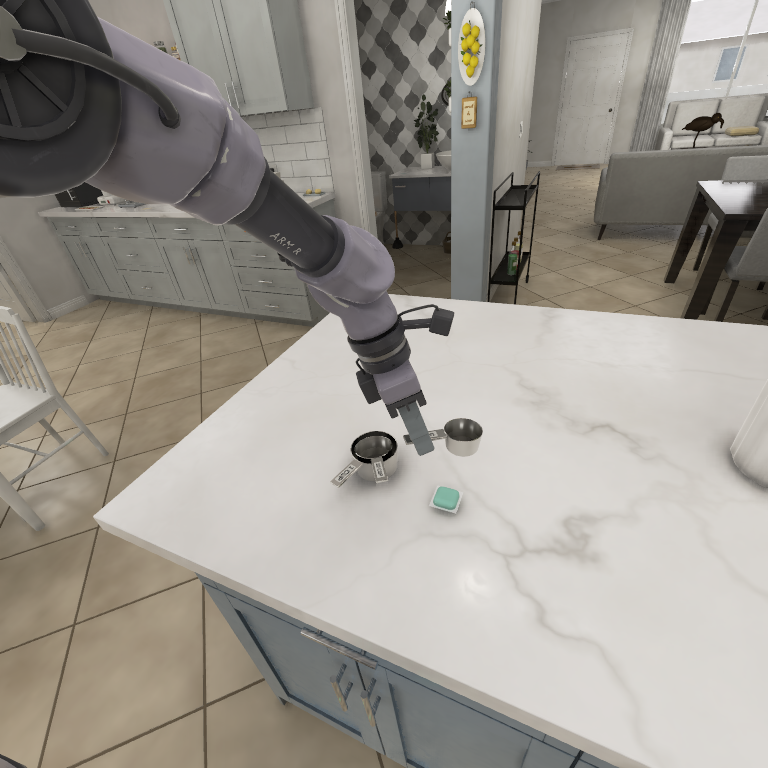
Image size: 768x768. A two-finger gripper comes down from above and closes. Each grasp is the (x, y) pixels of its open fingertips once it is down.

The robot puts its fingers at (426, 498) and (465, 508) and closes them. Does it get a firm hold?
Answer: Yes

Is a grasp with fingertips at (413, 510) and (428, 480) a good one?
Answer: No

